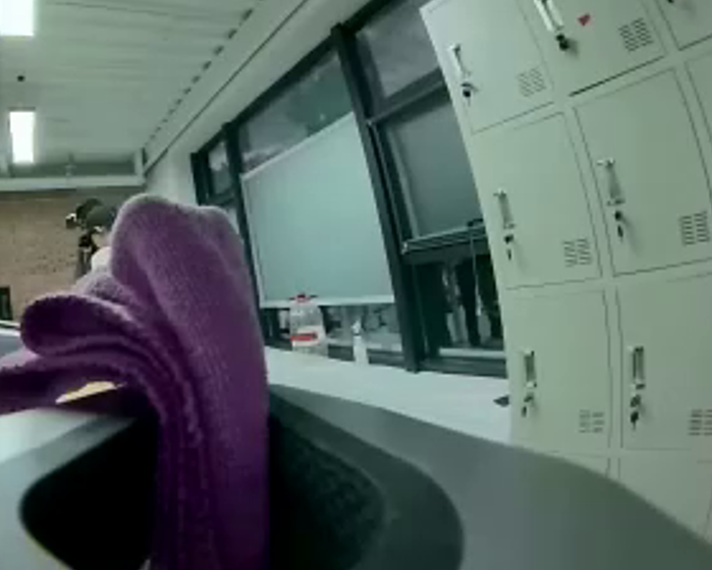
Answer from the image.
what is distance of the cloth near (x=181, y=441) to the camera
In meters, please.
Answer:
That's 0.08 meters.
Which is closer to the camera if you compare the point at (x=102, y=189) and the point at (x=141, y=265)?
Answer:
It's the point at (x=141, y=265).
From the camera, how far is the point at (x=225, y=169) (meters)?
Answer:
It's about 3.76 meters away.
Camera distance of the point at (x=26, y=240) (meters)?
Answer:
Maybe 3.32 meters.
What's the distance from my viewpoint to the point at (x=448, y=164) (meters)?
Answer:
It's roughly 2.14 meters from the lens.
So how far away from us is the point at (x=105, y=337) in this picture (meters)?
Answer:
Its depth is about 0.08 meters.
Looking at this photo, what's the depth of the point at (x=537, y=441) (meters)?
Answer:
Around 1.20 meters.
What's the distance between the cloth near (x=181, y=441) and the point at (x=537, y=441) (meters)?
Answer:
Close to 1.34 meters.
